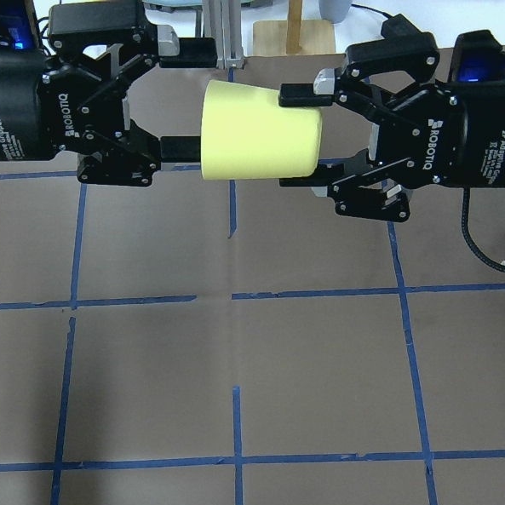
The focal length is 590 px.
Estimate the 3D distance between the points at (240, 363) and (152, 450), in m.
0.169
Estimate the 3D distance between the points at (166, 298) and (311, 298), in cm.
21.5
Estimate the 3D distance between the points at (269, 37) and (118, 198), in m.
0.501
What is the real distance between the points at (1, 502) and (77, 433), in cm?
12.8
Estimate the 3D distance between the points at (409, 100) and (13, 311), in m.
0.677
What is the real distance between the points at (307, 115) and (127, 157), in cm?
13.6
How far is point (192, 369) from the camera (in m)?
0.840
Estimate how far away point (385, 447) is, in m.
0.783
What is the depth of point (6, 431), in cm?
82.4
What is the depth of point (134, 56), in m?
0.378
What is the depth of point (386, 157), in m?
0.442
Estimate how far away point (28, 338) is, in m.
0.876
